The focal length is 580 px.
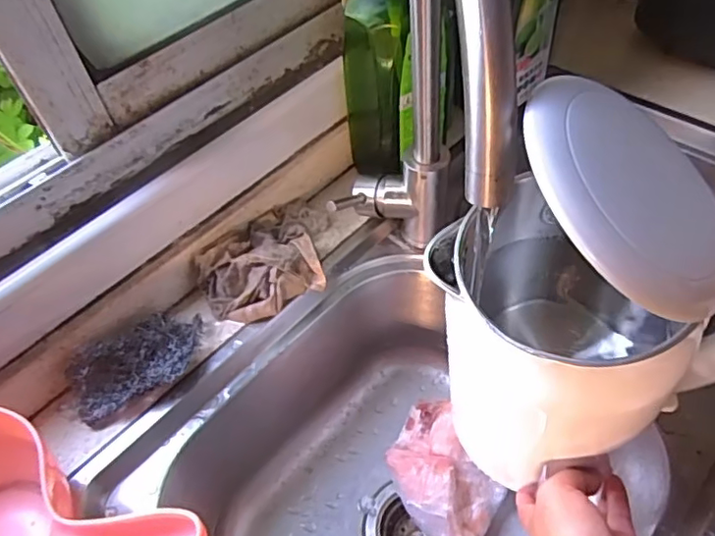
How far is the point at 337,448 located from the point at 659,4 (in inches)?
26.06

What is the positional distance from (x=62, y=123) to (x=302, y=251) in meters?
0.224

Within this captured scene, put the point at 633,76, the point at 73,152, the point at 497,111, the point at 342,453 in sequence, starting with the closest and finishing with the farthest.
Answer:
the point at 497,111 < the point at 73,152 < the point at 342,453 < the point at 633,76

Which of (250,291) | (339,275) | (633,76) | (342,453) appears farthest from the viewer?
(633,76)

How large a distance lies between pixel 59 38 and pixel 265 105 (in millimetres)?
198

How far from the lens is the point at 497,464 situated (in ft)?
1.535

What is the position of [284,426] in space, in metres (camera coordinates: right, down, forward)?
(-0.082, 0.179, 0.649)

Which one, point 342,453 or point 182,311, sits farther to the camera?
point 342,453

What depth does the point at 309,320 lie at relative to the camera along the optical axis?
1.869 ft

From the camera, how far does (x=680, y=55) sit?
71.7 cm

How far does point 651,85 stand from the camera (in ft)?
2.310

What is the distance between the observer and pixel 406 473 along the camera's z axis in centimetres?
57.1

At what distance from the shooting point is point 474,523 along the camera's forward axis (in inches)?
22.03

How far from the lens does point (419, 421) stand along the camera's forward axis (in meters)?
0.608

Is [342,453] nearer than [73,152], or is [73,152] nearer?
[73,152]

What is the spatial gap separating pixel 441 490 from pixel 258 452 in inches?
8.03

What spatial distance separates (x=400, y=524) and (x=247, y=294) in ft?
1.048

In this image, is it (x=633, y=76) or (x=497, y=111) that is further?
(x=633, y=76)

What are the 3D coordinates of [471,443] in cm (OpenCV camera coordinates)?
(9.5, 14.5, 47.7)

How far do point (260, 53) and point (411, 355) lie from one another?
373mm

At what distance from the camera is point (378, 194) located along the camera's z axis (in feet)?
1.875

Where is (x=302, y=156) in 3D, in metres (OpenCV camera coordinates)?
(-0.057, -0.117, 0.603)

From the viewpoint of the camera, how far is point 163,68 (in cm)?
49.0
